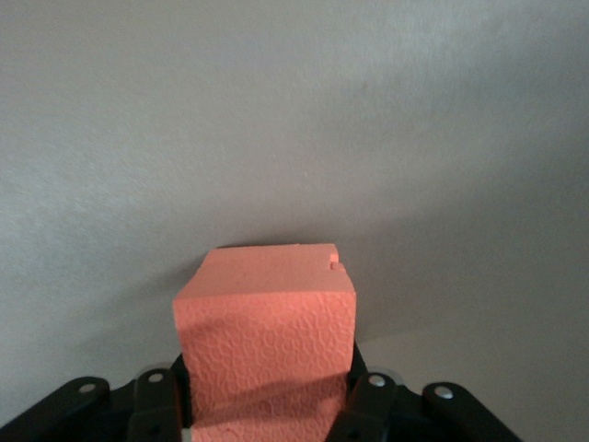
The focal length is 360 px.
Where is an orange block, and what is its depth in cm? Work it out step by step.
Position in the image: (264, 315)
Edge pixels: (180, 343), (352, 343)
Span in the image = 352 - 180 = 172 px
Real span ≈ 5.8 cm
Distance from the camera = focal length * real span / span in the image = 360 * 5.8 / 172 = 12.1 cm
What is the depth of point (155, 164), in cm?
16.2
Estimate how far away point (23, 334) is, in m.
0.18
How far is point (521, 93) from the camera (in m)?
0.16
